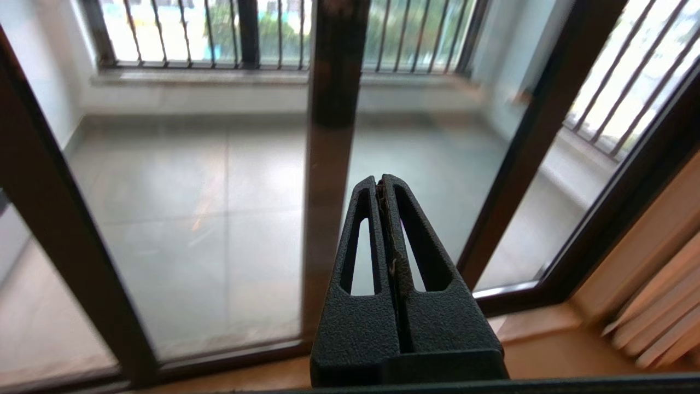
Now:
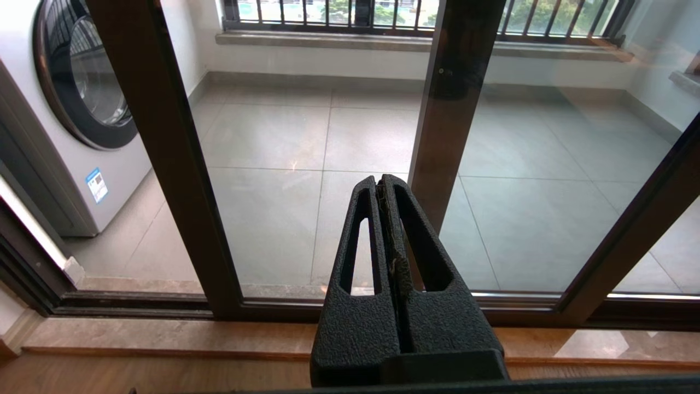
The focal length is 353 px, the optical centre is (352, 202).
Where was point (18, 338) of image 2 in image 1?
out of view
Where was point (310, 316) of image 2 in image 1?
[234, 364]
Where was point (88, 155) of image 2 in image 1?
out of view
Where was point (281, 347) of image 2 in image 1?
out of view
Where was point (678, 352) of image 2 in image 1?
[521, 326]
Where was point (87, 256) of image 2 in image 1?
out of view
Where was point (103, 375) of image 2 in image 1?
out of view
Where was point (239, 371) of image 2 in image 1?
out of view
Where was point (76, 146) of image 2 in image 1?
out of view
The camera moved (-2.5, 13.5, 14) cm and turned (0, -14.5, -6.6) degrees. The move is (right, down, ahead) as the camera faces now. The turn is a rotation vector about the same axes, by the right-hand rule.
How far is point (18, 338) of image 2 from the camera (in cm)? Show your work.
In image 1: out of view, so can't triangulate
Depth by eye ≈ 87.9 cm
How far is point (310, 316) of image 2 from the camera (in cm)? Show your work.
In image 1: (234, 364)
Lens distortion: small
Without the rotation = (234, 364) rotated by (0, 14.5, 6.6) degrees = (311, 346)
Parallax in y = 346 - 316 = 30 px
Pixels from centre = 346 - 202 = 144 px
Depth = (focal length × move down - pixels from centre × move ahead) / parallax = (353 × 13.5 - 144 × 14) / 30 = (4765.5 - 2016) / 30 = 2749.5 / 30 = 91.7 cm
